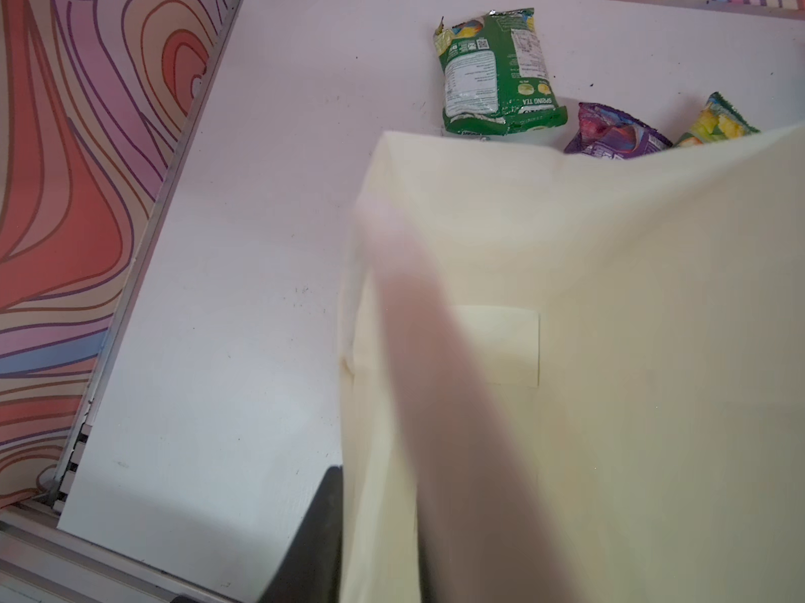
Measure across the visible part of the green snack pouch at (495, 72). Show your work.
Real size ≈ 11.0 cm
Opposite edges: (445, 81), (544, 65)
Size in the image = √((544 - 445)² + (81 - 65)²) = 100 px
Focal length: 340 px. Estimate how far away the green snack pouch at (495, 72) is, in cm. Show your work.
Depth = focal length · real size / size in the image = 340 · 11.0 / 100 = 37.4 cm
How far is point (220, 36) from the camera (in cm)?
49.1
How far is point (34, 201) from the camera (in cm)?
33.0
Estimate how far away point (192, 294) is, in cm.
38.7
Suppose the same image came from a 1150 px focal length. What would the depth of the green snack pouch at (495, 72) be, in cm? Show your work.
Depth = focal length · real size / size in the image = 1150 · 11.0 / 100 = 126.5 cm
